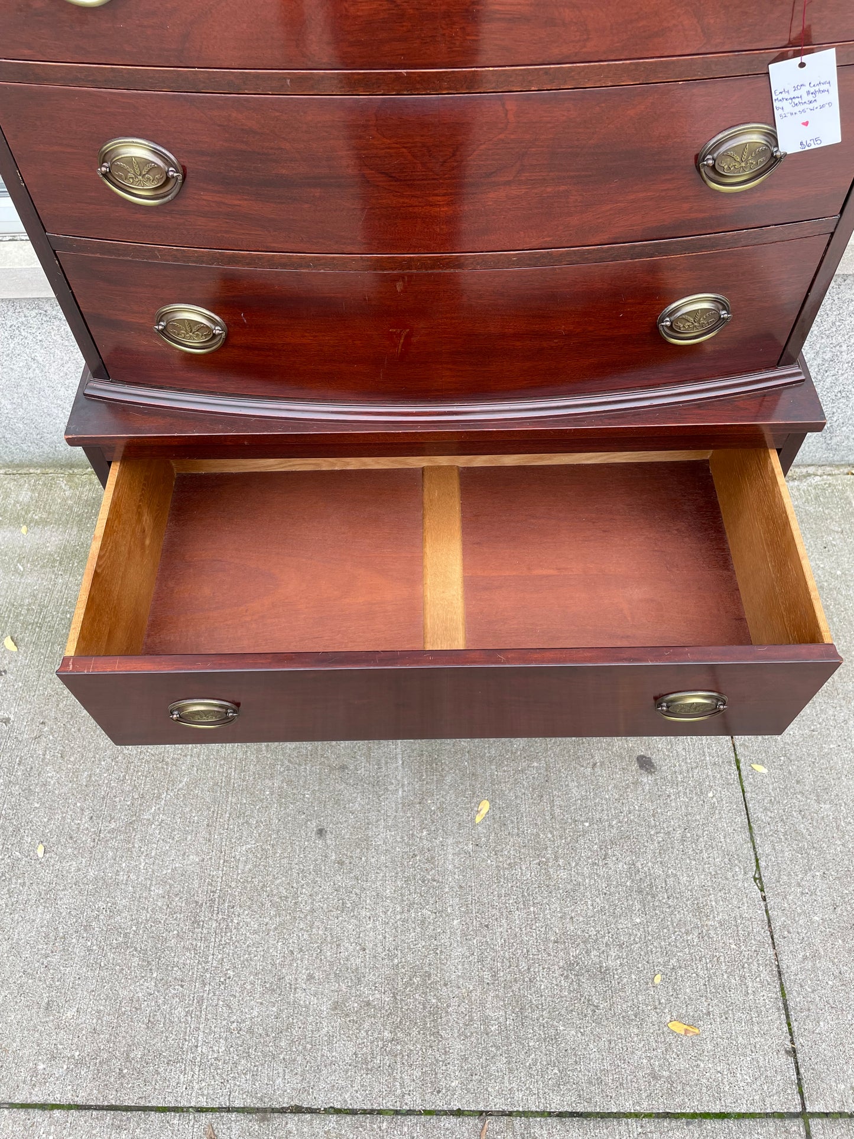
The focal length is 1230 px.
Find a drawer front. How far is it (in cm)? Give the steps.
Location: (447, 696)
Edge pixels: (77, 696), (834, 668)
Size in pixels = sqrt((834 - 77)^2 + (696 - 668)^2) = 758 px
Physical size: about 78.8 cm
Depth = focal length * physical size / size in pixels = 1230 * 78.8 / 758 = 127.9 cm
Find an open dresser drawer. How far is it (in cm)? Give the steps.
Location: (445, 597)
Edge pixels: (81, 603), (815, 591)
Size in pixels = sqrt((815 - 81)^2 + (603 - 591)^2) = 734 px
Physical size: about 88.5 cm
Depth = focal length * physical size / size in pixels = 1230 * 88.5 / 734 = 148.3 cm
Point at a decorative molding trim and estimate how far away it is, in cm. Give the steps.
Location: (449, 410)
Edge pixels: (96, 399), (802, 376)
Size in pixels = sqrt((802 - 96)^2 + (399 - 376)^2) = 706 px
Physical size: about 78.5 cm
Depth = focal length * physical size / size in pixels = 1230 * 78.5 / 706 = 136.8 cm
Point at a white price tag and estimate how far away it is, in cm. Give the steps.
Location: (807, 101)
Edge pixels: (805, 149), (807, 56)
Size in pixels = sqrt((807 - 805)^2 + (149 - 56)^2) = 93 px
Physical size: about 8.3 cm
Depth = focal length * physical size / size in pixels = 1230 * 8.3 / 93 = 109.8 cm
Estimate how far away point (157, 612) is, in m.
1.49
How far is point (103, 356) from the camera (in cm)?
133.7
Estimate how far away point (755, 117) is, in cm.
110.9
